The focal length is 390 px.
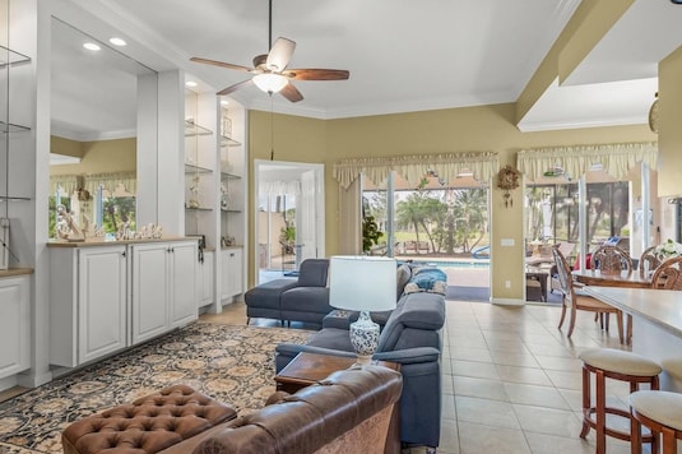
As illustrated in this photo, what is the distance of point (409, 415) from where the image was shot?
2136 mm

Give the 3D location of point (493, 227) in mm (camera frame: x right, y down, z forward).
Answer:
(2496, 3, 6518)

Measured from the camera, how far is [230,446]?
2.54ft

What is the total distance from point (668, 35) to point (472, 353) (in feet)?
10.1

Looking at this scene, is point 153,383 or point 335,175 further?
point 335,175

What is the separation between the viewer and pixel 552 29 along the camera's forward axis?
4.14 meters

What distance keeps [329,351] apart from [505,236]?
4987 mm

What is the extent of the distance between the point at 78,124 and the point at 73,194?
121 centimetres

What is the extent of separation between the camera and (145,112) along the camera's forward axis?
187 inches

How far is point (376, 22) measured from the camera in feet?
13.3

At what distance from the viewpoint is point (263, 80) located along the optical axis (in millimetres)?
3514

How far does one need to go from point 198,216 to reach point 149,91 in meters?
1.83

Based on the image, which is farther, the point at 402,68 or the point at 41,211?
the point at 402,68

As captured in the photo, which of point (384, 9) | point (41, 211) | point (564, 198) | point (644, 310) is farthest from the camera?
point (564, 198)

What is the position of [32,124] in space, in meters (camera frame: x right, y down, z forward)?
(-2.55, -0.85, 3.00)

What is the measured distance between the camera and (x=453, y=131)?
663 cm

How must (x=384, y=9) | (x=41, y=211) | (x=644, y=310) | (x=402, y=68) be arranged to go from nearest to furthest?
(x=644, y=310) < (x=41, y=211) < (x=384, y=9) < (x=402, y=68)

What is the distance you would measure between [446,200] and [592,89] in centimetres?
305

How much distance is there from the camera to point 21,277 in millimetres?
2918

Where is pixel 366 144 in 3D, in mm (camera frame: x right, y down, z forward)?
(450, -1507, 7051)

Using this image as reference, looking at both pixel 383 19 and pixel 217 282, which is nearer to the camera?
pixel 383 19

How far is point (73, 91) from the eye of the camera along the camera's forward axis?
5.11 meters

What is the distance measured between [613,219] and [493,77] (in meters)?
3.08
